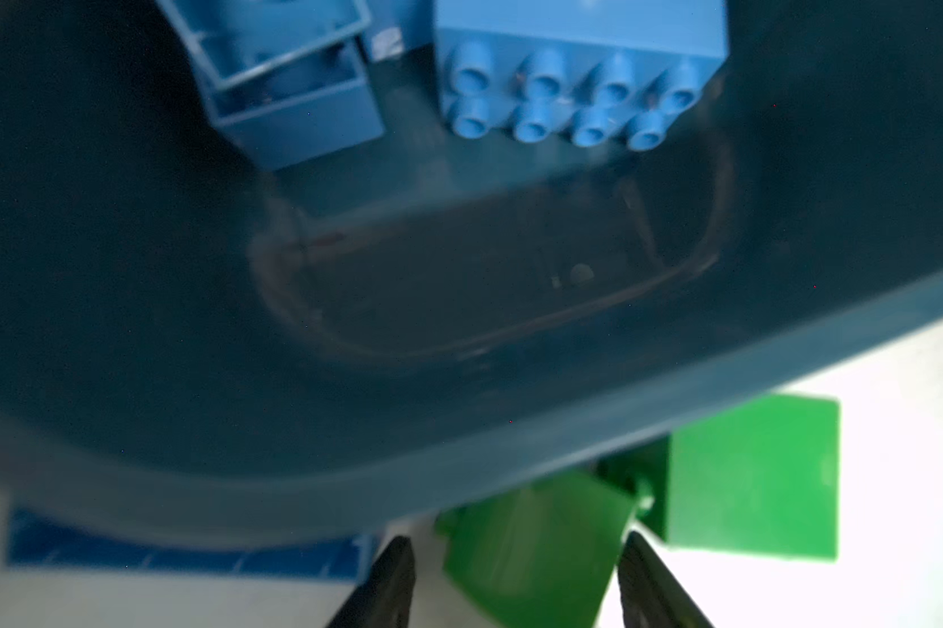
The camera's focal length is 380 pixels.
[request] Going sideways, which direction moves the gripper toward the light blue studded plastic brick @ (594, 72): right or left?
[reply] Right.
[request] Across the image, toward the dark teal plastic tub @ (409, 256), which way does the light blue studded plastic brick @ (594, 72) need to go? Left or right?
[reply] Left.
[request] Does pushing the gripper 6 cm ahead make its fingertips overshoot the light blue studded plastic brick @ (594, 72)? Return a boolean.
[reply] True
